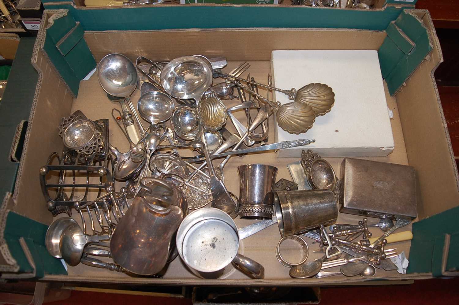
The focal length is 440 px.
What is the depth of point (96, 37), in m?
0.729
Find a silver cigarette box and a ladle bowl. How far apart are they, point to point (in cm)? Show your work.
Silver cigarette box: at (378, 189), depth ≈ 66.5 cm
Ladle bowl: at (187, 77), depth ≈ 72.6 cm
Offset across the image ≈ 34.2 cm
Depth offset = 72.6 - 66.5 = 6.1 cm
Distance = √(offset across the image² + depth offset²) = √(34.2² + 6.1²) = 34.7 cm
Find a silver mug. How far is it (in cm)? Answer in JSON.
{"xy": [304, 210], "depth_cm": 62.6}
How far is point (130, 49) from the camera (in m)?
0.749
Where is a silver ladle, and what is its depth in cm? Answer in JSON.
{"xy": [119, 79], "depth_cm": 73.2}
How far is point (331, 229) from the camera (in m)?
0.671
